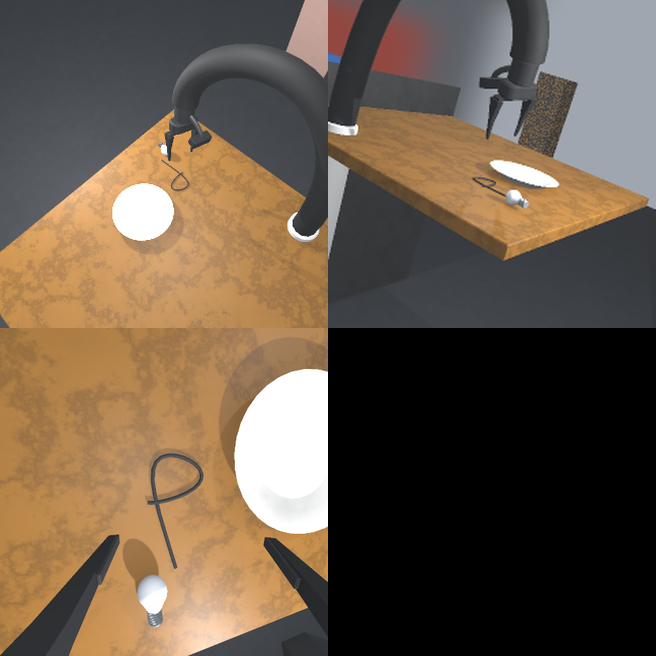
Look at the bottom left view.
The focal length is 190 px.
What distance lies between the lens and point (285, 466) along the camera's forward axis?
0.23 metres

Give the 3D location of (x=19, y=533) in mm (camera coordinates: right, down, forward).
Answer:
(-147, 42, 203)

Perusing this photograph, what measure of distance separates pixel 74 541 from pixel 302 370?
0.31 m

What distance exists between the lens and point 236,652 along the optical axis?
4.156 ft

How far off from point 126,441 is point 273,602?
28.7 centimetres

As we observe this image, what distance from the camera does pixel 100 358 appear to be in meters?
0.19

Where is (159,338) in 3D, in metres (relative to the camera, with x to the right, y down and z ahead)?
(-0.005, -0.160, 0.196)

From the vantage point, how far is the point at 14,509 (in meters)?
0.20

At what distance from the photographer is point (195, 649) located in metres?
0.25

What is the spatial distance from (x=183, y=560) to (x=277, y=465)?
0.539ft

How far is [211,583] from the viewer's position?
24.5 cm

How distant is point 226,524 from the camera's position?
23.7cm

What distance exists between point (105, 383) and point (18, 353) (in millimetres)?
79

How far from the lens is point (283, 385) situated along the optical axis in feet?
0.67

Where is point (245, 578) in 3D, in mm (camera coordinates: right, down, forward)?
(108, 113, 252)

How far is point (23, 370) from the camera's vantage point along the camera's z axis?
0.599 feet
